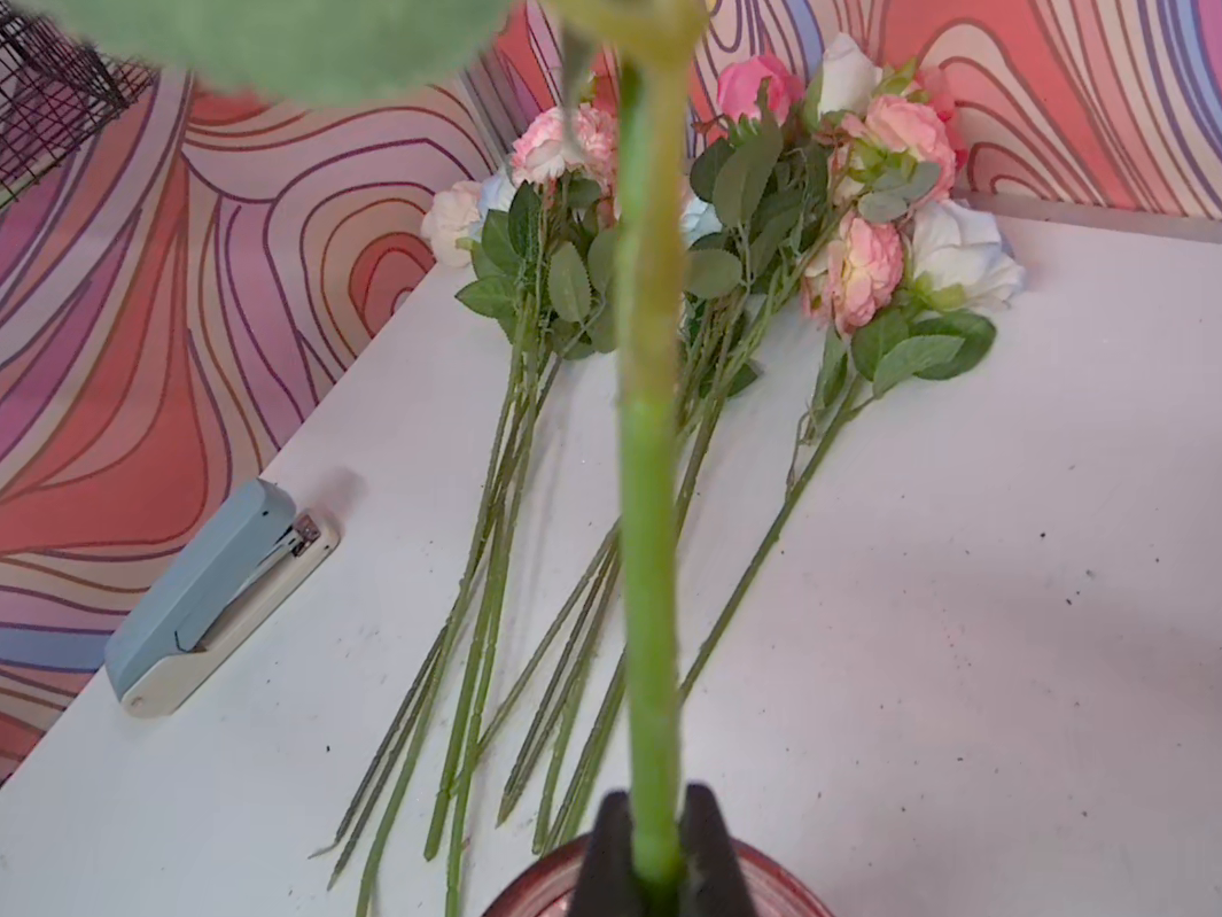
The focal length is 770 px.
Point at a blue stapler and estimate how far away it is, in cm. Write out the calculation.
Pixel: (223, 596)
Opposite edges: (171, 565), (247, 638)
Size in pixels = √((247 - 171)² + (638 - 565)²) = 105 px
True size ≈ 6.4 cm
Depth = focal length · true size / size in pixels = 770 · 6.4 / 105 = 46.9 cm
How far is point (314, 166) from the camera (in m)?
0.650
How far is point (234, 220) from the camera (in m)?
0.608
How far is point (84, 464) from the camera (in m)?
0.562
